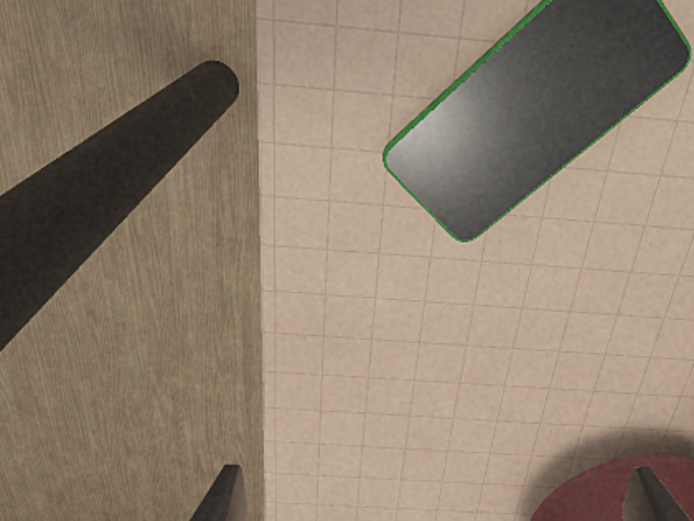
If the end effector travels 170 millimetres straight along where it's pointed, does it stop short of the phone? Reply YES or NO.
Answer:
YES
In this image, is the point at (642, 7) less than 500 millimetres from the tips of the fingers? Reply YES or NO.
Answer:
YES
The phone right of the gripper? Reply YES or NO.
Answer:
YES
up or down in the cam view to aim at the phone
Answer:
It has to go up to point at the phone.
